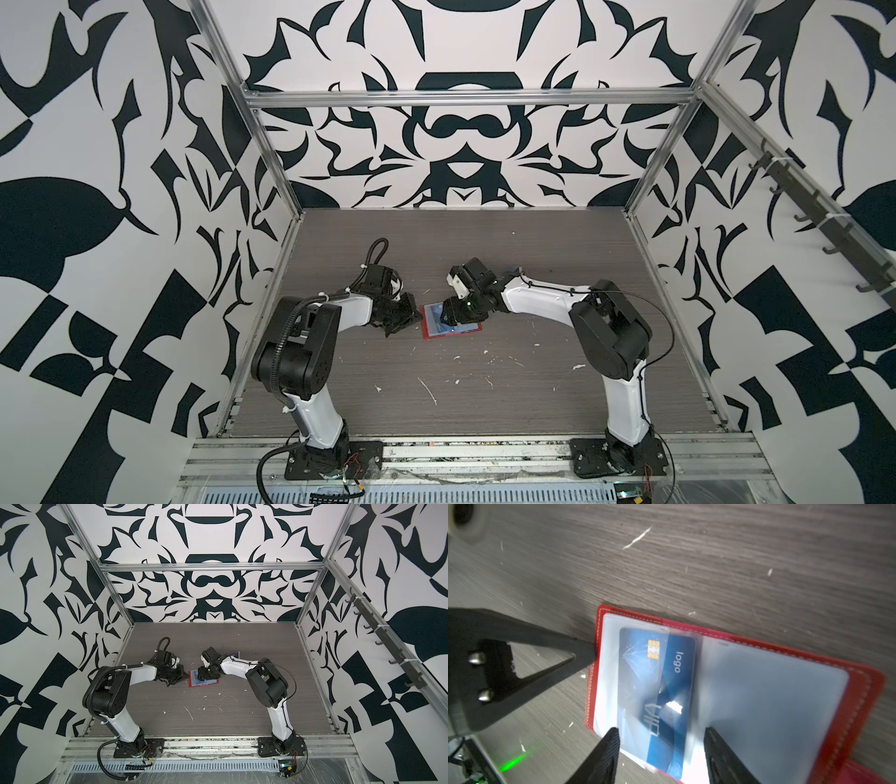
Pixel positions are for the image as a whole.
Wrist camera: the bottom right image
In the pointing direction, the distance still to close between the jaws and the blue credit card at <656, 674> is 2 centimetres.
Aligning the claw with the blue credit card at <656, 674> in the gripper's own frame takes 1 centimetre left and 3 centimetres up.
